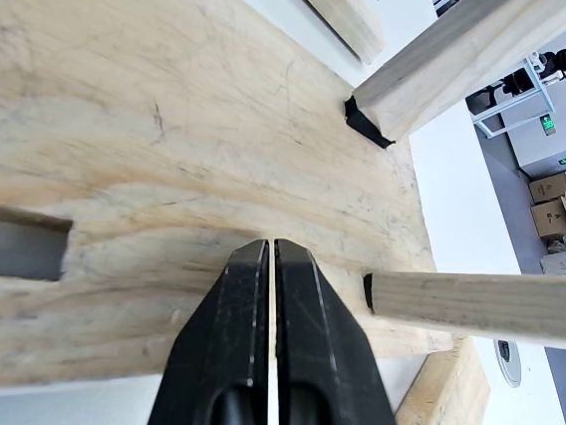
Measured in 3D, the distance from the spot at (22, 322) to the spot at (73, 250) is 1.9 cm.
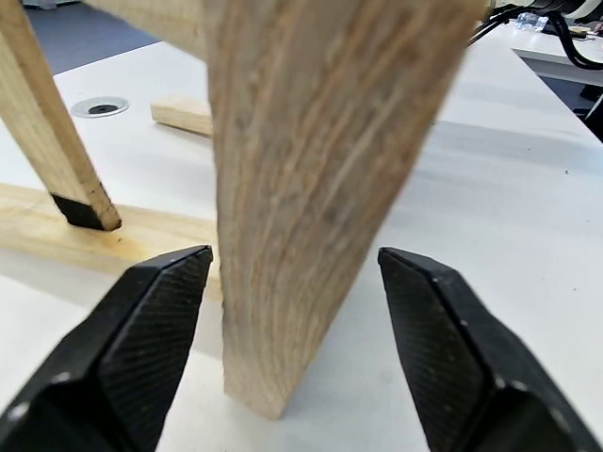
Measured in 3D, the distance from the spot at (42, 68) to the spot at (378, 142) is 13.2 cm.
